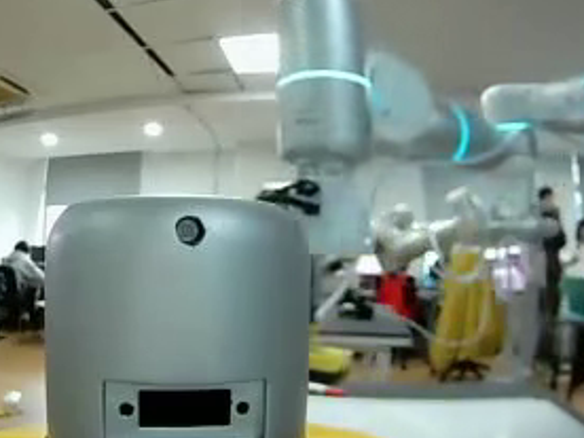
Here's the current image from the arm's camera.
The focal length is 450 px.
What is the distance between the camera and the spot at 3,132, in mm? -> 4316 mm.
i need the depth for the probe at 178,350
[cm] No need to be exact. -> Estimated at 7 cm.
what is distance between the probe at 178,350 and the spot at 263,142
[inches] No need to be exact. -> Roughly 206 in.
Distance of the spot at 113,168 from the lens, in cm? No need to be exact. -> It's about 528 cm away.
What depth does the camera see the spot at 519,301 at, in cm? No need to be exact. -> Its depth is about 222 cm.
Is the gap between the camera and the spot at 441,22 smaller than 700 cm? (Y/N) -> Y.
